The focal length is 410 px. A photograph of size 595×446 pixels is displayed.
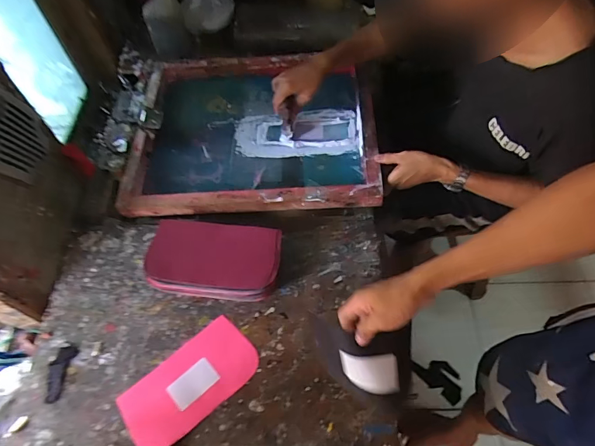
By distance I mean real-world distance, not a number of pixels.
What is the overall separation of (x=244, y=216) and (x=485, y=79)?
1.723ft

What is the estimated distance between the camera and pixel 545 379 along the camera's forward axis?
1.900 ft

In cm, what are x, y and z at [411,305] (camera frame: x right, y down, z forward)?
(13.8, 10.0, 50.2)

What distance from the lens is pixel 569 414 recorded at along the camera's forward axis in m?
0.542

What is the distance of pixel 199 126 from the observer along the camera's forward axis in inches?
39.42

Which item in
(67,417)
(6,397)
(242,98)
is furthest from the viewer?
(242,98)

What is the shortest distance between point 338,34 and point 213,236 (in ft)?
2.367

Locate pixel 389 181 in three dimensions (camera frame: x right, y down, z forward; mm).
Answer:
(185, -84, 828)

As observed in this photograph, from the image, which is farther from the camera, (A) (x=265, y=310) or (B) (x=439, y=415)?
(B) (x=439, y=415)

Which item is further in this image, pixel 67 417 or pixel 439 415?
pixel 439 415

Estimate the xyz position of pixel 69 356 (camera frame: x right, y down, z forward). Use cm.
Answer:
(-41.2, 24.3, 74.7)

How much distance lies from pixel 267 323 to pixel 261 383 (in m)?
0.106

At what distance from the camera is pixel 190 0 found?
1.090 metres

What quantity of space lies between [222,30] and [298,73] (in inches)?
18.49

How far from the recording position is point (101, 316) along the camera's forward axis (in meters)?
0.787

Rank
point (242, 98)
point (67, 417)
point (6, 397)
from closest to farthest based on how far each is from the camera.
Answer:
point (67, 417)
point (6, 397)
point (242, 98)

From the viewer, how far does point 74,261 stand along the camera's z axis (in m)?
0.847

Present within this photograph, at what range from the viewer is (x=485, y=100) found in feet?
2.360

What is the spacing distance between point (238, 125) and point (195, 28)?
0.389 meters

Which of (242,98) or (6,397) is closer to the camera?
(6,397)

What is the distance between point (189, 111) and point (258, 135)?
18.7cm

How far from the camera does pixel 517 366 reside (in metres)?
0.648

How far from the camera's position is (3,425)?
2.679 ft
